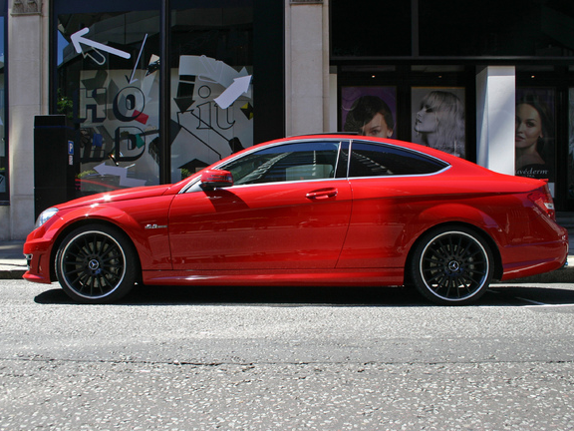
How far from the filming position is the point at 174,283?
16.7 ft

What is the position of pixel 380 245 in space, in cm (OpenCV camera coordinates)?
(83, 27, 501)

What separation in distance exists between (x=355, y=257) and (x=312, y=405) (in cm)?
245

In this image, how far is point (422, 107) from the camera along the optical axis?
11495 millimetres

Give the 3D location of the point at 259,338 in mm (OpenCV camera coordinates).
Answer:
(-190, 851, 3881)

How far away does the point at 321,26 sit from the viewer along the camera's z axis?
35.1 ft

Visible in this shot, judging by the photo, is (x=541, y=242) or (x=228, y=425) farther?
(x=541, y=242)

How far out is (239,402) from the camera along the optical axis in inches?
107

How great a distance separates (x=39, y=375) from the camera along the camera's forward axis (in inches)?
123

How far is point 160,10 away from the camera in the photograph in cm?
1111

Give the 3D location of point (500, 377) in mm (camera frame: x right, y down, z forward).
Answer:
(1175, 890, 3084)

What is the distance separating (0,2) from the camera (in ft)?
36.6

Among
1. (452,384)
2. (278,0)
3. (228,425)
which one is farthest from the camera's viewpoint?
(278,0)

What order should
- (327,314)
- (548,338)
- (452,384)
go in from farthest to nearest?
(327,314)
(548,338)
(452,384)

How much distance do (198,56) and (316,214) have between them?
718cm

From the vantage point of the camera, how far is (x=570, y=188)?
11.7 meters

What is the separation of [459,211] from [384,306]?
1.09 metres

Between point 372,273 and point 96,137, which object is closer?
point 372,273

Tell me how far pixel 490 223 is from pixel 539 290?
1592 mm

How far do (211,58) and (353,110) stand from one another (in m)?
3.03

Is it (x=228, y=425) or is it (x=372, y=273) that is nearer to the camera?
(x=228, y=425)

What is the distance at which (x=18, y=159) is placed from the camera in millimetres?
10884

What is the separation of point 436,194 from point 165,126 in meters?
7.33
